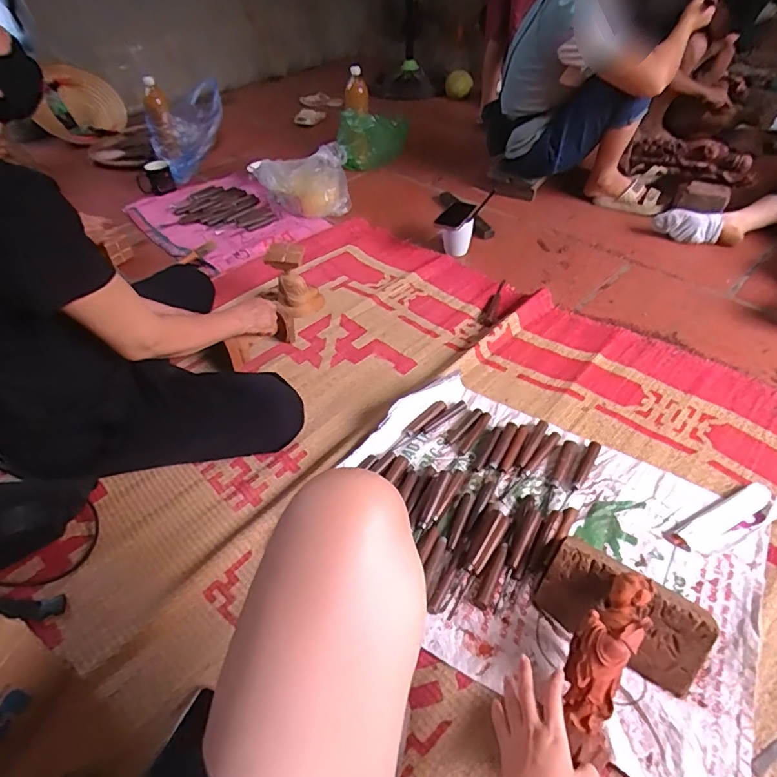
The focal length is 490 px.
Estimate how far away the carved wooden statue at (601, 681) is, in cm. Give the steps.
Opposite edges: (632, 571), (573, 763)
True span ≈ 24.3 cm
Apparent span = √((632 - 573)² + (763 - 571)²) = 201 px
Distance = focal length · true span / apparent span = 490 · 24.3 / 201 = 59.2 cm
